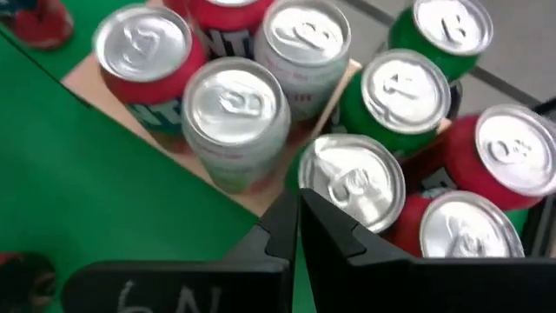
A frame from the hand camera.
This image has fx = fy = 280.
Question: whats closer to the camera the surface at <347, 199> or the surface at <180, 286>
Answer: The surface at <180, 286> is the nearer one.

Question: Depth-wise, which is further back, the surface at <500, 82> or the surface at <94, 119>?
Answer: The surface at <500, 82> is more distant.

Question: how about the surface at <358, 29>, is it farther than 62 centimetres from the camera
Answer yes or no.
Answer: Yes

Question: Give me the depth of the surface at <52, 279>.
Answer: Estimated at 26.1 centimetres.

